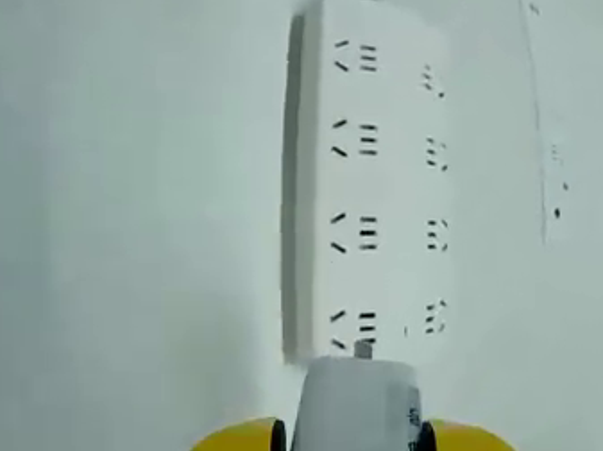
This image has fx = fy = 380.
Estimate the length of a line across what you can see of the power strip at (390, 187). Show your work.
Physical span ≈ 9.5 cm
Edge pixels: (283, 187), (451, 187)
Span in pixels = 451 − 283 = 168 px
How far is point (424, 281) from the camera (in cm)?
20.1
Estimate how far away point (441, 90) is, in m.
0.207
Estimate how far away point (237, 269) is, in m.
0.180
